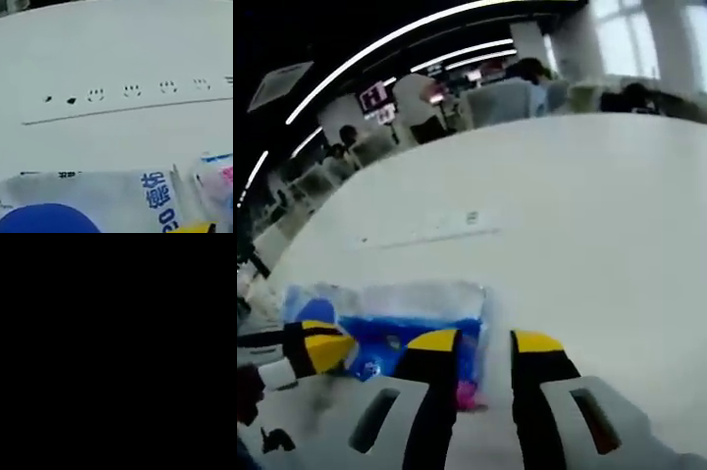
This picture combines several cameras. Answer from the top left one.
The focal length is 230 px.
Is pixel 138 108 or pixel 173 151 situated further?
pixel 138 108

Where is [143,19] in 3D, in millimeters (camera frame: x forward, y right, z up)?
(488, 46, 214)

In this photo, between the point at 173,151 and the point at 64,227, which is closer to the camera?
the point at 64,227

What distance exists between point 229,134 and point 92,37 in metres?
0.315

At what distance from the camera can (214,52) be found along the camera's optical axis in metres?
0.336

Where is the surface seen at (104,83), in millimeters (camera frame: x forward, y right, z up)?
(287, -16, 39)

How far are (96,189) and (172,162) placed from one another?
2.63 inches

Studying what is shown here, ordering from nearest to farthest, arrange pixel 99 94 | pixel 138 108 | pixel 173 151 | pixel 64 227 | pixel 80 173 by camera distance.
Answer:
pixel 64 227 → pixel 80 173 → pixel 173 151 → pixel 138 108 → pixel 99 94

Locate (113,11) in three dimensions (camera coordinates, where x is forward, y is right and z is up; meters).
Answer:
(0.558, -0.030, 0.260)

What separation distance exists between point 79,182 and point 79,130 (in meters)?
0.071

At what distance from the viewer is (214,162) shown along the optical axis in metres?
0.173

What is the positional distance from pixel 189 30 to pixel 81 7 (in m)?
0.370

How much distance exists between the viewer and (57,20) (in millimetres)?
551

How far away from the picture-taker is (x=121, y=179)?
0.162 m

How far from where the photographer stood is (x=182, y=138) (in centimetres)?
20.1

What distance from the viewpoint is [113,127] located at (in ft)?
0.739

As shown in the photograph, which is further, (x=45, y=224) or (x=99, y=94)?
(x=99, y=94)

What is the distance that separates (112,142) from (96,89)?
0.090m

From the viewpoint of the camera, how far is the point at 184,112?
228 mm

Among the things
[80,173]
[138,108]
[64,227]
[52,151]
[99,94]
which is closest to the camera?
[64,227]

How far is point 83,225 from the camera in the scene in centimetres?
14.0

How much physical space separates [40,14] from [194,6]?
1.499 feet

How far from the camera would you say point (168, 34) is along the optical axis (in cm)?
40.2
